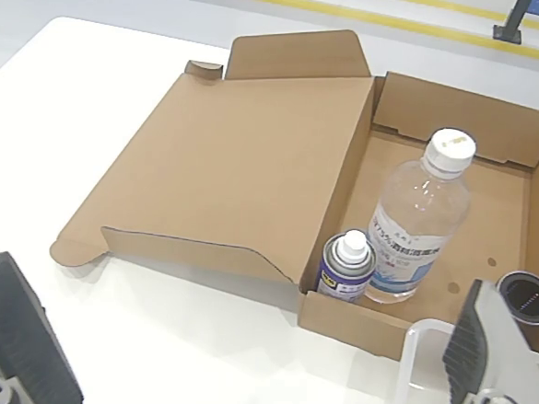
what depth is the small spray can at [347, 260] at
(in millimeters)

I'd say 339 millimeters.

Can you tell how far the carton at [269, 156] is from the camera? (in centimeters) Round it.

48 centimeters, roughly.

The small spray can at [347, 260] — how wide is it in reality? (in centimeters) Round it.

4 centimeters wide.

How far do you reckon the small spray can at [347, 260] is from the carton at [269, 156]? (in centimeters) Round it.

About 18 centimeters, straight-line.

